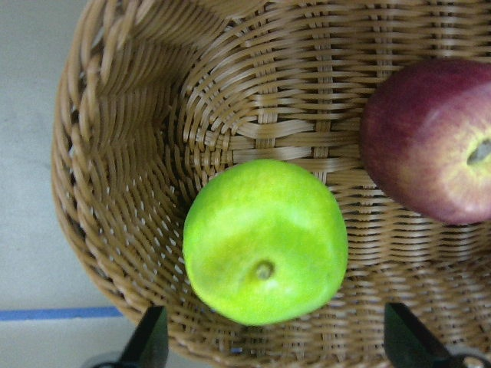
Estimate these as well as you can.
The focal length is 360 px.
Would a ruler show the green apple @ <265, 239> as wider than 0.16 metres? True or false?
false

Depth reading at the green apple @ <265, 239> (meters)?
about 0.148 metres

